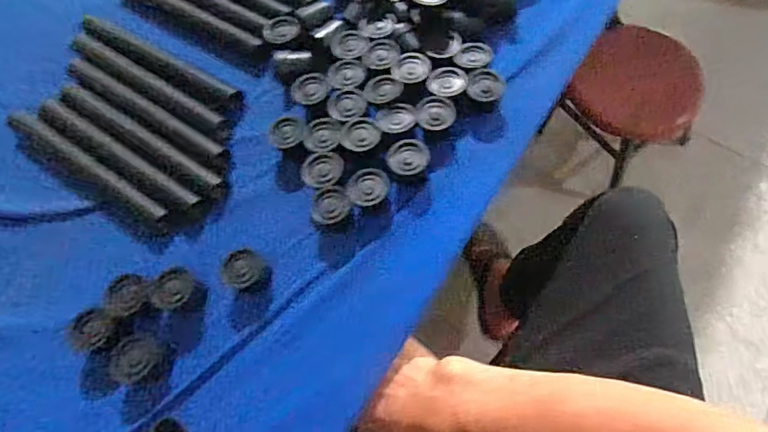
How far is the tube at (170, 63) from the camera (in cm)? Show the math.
Edge pixels: (82, 21), (238, 103)
True size ~ 18.8 cm
Size in pixels = sqrt((238 - 82)**2 + (103 - 21)**2) = 176 px
Focal length ~ 510 px
Distance = focal length * true size / size in pixels = 510 * 18.8 / 176 = 54.5 cm
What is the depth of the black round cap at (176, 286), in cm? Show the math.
Edge pixels: (151, 289), (195, 289)
True size ~ 3.7 cm
Size in pixels = 195 - 151 = 44 px
Distance = focal length * true size / size in pixels = 510 * 3.7 / 44 = 42.9 cm
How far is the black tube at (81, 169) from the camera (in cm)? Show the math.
Edge pixels: (10, 116), (160, 222)
True size ~ 18.1 cm
Size in pixels = sqrt((160 - 10)**2 + (222 - 116)**2) = 184 px
Distance = focal length * true size / size in pixels = 510 * 18.1 / 184 = 50.2 cm
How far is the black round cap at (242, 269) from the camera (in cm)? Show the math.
Edge pixels: (220, 270), (269, 269)
True size ~ 4.3 cm
Size in pixels = sqrt((269 - 220)**2 + (270 - 269)**2) = 49 px
Distance = focal length * true size / size in pixels = 510 * 4.3 / 49 = 44.8 cm
